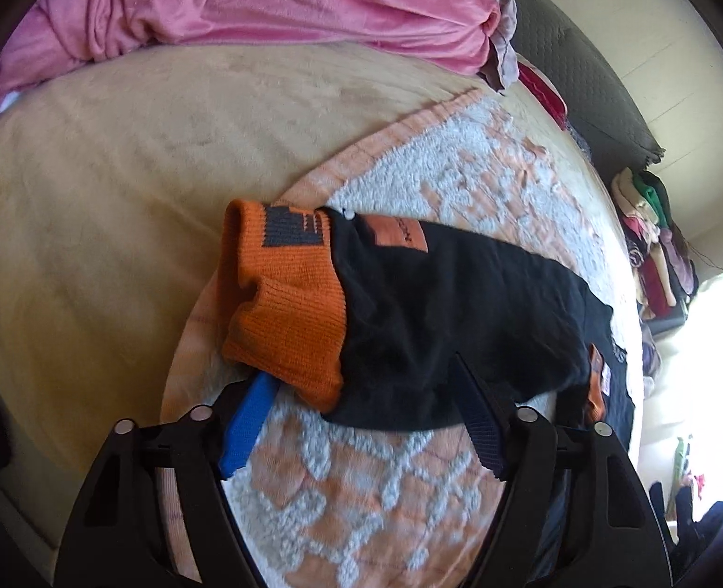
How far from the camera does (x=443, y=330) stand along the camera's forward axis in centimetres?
15.3

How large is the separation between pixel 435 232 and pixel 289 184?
9.9cm

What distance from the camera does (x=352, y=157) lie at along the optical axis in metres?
0.18

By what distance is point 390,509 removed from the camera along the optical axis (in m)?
0.11

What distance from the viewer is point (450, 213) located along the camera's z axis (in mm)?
209

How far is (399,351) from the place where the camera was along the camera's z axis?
0.429 feet

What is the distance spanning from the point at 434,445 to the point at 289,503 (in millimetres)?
79

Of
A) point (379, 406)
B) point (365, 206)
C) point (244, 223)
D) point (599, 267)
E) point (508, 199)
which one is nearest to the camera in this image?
point (244, 223)

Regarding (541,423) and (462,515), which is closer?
(541,423)

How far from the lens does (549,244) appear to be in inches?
11.44

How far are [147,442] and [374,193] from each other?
17.4cm

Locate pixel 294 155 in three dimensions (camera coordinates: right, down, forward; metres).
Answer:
(-0.042, -0.085, 0.160)

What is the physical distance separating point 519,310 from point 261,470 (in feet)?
0.66

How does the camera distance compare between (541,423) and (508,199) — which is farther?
(508,199)

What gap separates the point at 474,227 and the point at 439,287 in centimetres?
8.5

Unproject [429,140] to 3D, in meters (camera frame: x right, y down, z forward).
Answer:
(0.062, -0.140, 0.230)

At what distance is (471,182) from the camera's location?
0.779ft

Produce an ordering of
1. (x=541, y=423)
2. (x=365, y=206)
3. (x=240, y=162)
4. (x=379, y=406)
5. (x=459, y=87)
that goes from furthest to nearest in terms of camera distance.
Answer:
(x=459, y=87) > (x=365, y=206) > (x=240, y=162) > (x=379, y=406) > (x=541, y=423)

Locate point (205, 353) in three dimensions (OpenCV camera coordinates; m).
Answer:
(-0.057, 0.022, 0.093)

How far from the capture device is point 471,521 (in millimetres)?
130

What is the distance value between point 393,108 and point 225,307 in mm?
238

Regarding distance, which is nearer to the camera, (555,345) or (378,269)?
(378,269)

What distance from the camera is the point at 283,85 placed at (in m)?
0.18
